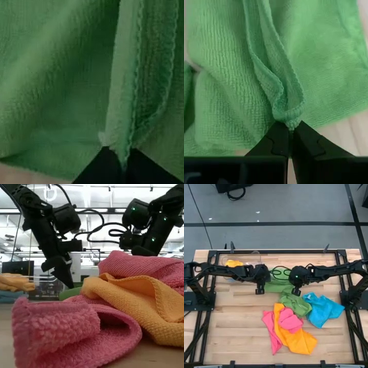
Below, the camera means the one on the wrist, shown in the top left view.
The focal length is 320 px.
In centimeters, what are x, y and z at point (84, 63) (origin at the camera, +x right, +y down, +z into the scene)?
(-0.4, -1.4, 15.7)

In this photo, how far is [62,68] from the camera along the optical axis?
156mm

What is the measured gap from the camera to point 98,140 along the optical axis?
0.507 ft

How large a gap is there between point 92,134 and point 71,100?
0.021 meters

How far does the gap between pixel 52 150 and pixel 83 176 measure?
0.086m

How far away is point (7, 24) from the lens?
0.183m

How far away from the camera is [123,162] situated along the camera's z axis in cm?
9.2

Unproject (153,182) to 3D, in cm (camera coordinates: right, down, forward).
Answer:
(1.5, 2.2, 7.5)

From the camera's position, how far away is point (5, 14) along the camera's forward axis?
185mm

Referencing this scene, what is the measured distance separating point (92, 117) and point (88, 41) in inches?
1.47

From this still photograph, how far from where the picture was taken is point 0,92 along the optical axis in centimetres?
17.1

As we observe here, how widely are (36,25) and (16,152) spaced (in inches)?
2.73

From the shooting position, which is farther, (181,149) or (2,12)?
(2,12)

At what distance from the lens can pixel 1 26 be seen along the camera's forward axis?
7.24 inches

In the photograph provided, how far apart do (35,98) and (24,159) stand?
0.113 ft

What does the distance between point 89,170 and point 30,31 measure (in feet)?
0.369

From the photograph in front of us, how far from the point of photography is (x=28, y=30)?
0.579 ft

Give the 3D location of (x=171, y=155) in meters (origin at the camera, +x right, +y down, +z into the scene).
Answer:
(0.035, 0.028, 0.137)

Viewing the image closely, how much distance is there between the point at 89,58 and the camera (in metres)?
0.156
